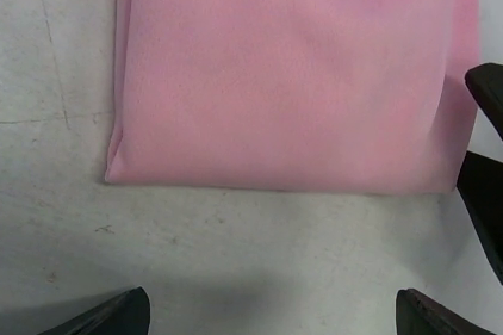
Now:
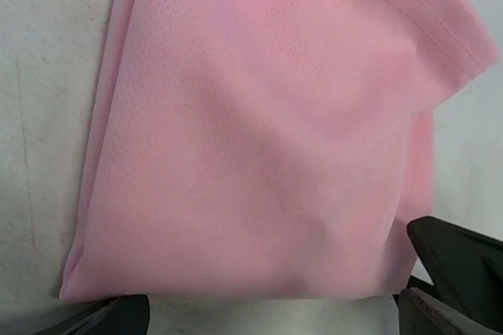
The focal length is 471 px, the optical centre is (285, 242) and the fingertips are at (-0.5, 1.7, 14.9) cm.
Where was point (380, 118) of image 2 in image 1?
out of view
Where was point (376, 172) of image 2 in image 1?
[416, 49]
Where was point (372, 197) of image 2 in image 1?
[410, 77]
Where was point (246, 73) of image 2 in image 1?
out of view
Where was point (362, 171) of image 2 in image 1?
[401, 48]
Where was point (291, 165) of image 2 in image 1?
[323, 41]
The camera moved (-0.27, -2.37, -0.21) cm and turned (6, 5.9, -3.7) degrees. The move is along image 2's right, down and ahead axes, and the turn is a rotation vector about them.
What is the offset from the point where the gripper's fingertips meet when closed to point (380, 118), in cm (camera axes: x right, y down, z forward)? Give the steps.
In image 1: out of view, so can't triangulate
Depth ≈ 19.5 cm
Right of the camera = (x - centre x) × depth / focal length = (380 - 285) × 19.5 / 471 = 3.9 cm
Down from the camera = (y - centre y) × depth / focal length = (118 - 242) × 19.5 / 471 = -5.1 cm
Offset = (right, down, depth) - fingertips = (3.9, -5.1, 19.5) - (-0.5, 1.7, 14.9) = (4.4, -6.8, 4.6) cm
Is that point where the fingertips would close? no
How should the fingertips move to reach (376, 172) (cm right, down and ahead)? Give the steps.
In image 1: (416, 49)
Lens distortion: small
Corrected for the turn = (416, 49) rotated by (-6, -5.9, 3.7) degrees = (371, 115)
Shift in y = 115 - 172 = -57 px
Pixels from centre = 115 - 242 = -127 px
Depth = (focal length × move down - pixels from centre × move ahead) / shift = (471 × (-2.37) - (-127) × (-0.21)) / (-57) = (-1116.27 - 26.67) / (-57) = -1142.94 / (-57) = 20.1 cm
Right of the camera = (x - centre x) × depth / focal length = (376 - 285) × 20.1 / 471 = 3.9 cm
Down from the camera = (y - centre y) × depth / focal length = (172 - 242) × 20.1 / 471 = -3.0 cm
Offset = (right, down, depth) - fingertips = (3.9, -3.0, 20.1) - (-0.5, 1.7, 14.9) = (4.4, -4.7, 5.2) cm
Is that point where the fingertips would close? no
